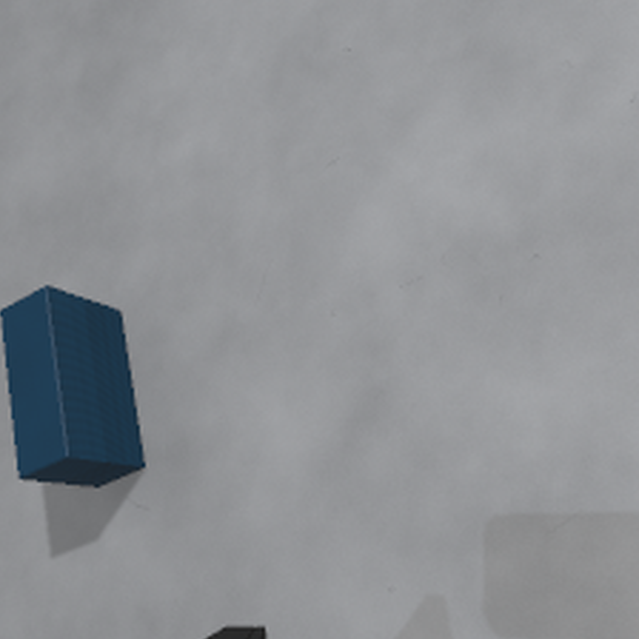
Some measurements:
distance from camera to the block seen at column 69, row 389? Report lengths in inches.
13.7 inches
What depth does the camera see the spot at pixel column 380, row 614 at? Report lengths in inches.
11.2 inches
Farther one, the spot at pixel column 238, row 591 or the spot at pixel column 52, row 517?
The spot at pixel column 52, row 517
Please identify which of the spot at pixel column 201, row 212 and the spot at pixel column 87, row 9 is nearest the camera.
The spot at pixel column 201, row 212
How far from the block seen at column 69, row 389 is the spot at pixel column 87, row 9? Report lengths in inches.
8.0 inches
